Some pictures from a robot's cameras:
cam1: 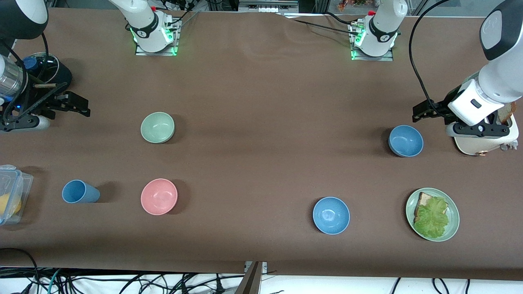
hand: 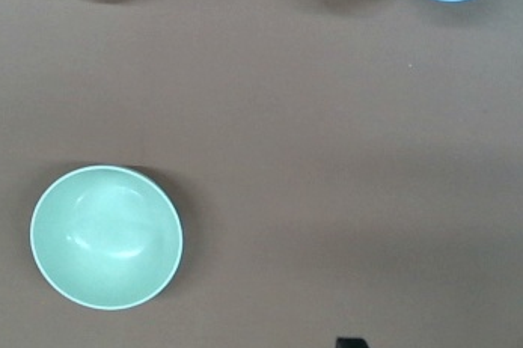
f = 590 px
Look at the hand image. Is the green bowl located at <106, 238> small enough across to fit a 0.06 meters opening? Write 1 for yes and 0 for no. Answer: 0
